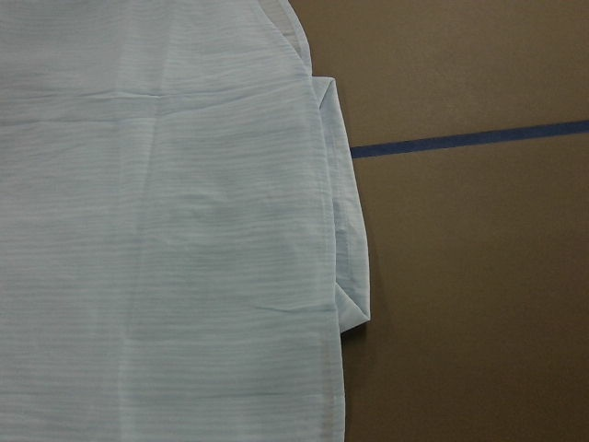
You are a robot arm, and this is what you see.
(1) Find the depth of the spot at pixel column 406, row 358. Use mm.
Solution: I'd estimate 279 millimeters.
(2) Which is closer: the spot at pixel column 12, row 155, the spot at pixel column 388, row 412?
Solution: That's the spot at pixel column 388, row 412.
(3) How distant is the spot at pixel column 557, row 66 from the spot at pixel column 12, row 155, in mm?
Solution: It comes to 474 millimeters.
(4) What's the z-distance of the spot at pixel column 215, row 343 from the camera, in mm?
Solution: I'd estimate 303 millimeters.
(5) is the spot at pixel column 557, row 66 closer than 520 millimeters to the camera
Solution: yes
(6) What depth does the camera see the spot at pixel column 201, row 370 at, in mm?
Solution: Somewhere near 298 millimeters.
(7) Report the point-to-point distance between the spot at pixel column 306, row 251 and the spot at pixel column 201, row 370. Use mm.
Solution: 111 millimeters
